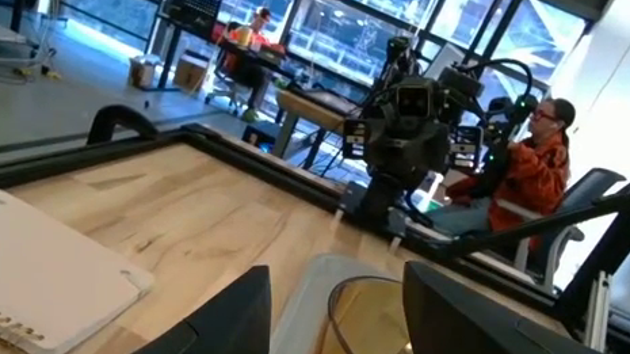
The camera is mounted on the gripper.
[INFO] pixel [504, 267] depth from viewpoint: 81.9 centimeters.
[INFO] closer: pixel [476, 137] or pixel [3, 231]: Pixel [3, 231].
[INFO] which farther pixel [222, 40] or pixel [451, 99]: Pixel [222, 40].
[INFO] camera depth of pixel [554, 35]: 484.1 centimeters.
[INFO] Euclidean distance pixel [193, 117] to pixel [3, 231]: 431.2 centimeters.
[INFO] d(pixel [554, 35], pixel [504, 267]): 486.7 centimeters.
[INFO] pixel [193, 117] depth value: 448.7 centimeters.
